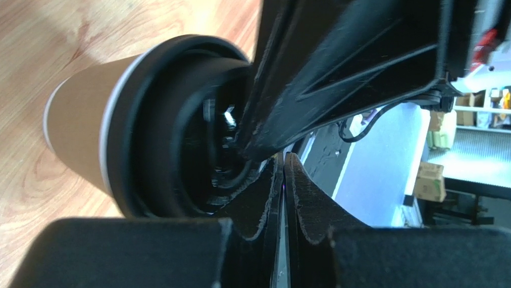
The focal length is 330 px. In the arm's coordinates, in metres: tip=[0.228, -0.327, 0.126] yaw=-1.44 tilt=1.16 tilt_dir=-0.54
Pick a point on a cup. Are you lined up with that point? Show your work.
Cup: pixel (83, 125)
Where the gripper would land if it went straight down: (139, 139)
Offset right in the image ≈ -0.062 m
Offset up in the image ≈ 0.018 m
Image right, in the arm's axes = (cos(yaw), sin(yaw)) = (cos(-1.44), sin(-1.44)) = (0.130, -0.991)
Image up, in the arm's axes = (-sin(yaw), cos(yaw)) = (0.991, 0.130)
Move = offset right × image right + offset up × image up = -0.062 × (0.130, -0.991) + 0.018 × (0.991, 0.130) = (0.010, 0.064) m
New position = tip + move = (0.228, -0.327) + (0.010, 0.064) = (0.238, -0.263) m
Distance to move = √(0.010² + 0.064²) = 0.065 m
Lined up (within 0.02 m)? 0.065 ≥ 0.02, so no
